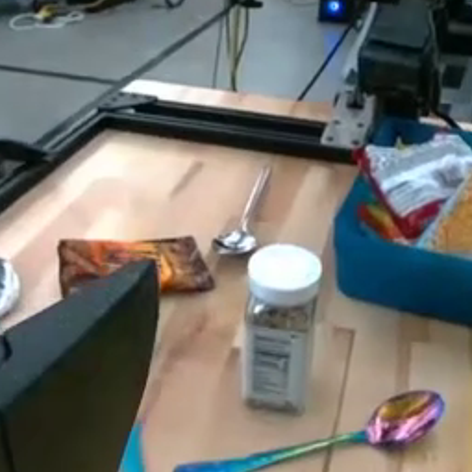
If the shiny purple spoon located at (409, 413) were knocked straight sideways toward the closer of the photo's left and right edges, which edge would it head for, left or right?
=> Right
Poking the small jar located at (285, 265) so it drifts toward the shiny purple spoon located at (409, 413): left or right side, as the camera sees it?
=> Left
If the photo were flipped upside down, which of the small jar located at (285, 265) or the shiny purple spoon located at (409, 413) would end up nearer the bottom edge?
=> The small jar
If this picture were rotated 90 degrees clockwise, which of the small jar located at (285, 265) or the shiny purple spoon located at (409, 413) would be further left?
=> The shiny purple spoon
